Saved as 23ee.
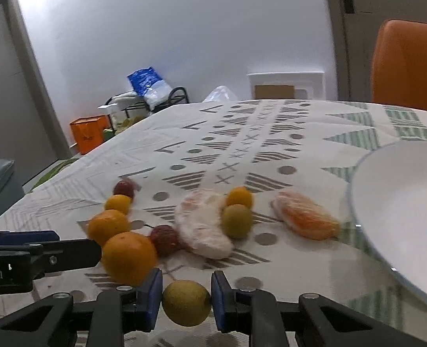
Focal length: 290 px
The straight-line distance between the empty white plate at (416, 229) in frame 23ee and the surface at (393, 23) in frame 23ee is 24.7 inches.
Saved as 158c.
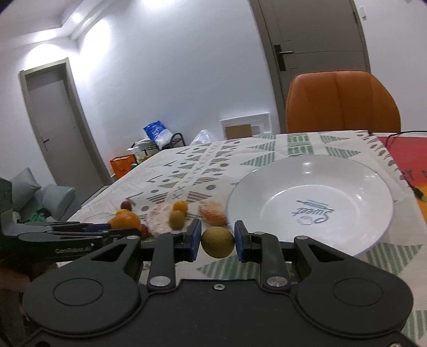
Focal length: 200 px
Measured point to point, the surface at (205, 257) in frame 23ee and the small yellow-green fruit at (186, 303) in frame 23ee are 4.2 inches apart.
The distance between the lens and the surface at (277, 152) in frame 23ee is 12.9 inches.
